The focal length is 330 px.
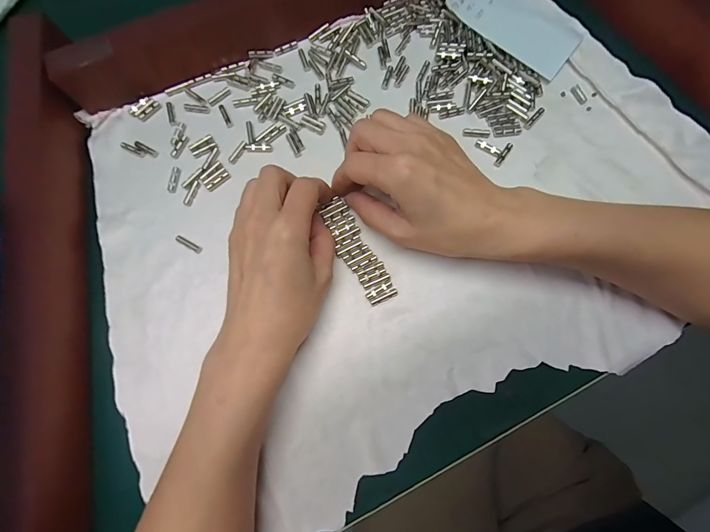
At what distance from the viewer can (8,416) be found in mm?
188

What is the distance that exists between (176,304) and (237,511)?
0.14m

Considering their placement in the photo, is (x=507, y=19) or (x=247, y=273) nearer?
(x=247, y=273)

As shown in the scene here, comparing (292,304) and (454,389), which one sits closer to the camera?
(292,304)

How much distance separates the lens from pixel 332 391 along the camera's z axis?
0.22 m

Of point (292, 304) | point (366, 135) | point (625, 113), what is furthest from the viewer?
point (625, 113)

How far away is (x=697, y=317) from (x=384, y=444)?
203 mm

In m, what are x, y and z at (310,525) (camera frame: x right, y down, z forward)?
(-0.027, 0.154, 0.197)

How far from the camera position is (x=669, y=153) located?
0.24 m

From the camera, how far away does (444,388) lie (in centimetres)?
21.5

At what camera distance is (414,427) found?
8.26 inches

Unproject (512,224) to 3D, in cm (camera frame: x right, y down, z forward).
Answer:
(9.1, -2.4, 19.2)

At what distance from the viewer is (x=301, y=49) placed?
28.0 cm

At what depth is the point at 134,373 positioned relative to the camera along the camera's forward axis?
0.22 meters

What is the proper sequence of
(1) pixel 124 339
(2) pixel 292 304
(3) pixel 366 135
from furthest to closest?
(1) pixel 124 339
(3) pixel 366 135
(2) pixel 292 304

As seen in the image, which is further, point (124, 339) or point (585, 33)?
point (585, 33)

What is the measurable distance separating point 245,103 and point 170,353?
0.660 ft

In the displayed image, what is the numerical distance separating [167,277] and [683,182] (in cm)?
38.2

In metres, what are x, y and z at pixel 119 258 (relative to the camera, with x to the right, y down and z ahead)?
(-0.174, -0.005, 0.245)

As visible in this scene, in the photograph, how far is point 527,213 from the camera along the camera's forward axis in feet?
0.64

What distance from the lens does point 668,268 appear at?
0.18 metres

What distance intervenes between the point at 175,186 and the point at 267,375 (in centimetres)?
17.0

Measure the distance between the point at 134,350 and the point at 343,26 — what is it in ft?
0.99
